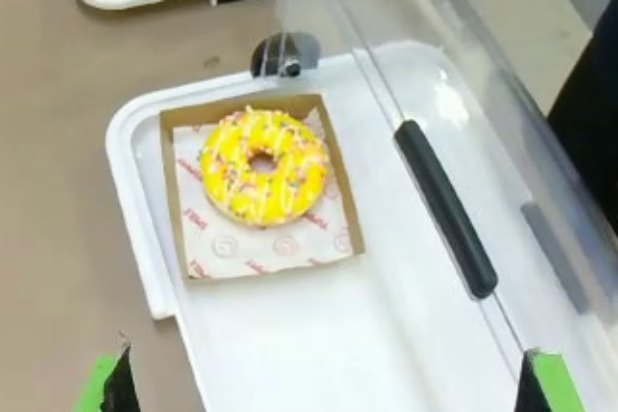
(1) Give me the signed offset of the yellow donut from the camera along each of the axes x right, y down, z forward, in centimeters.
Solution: (-3.8, 1.6, 49.6)
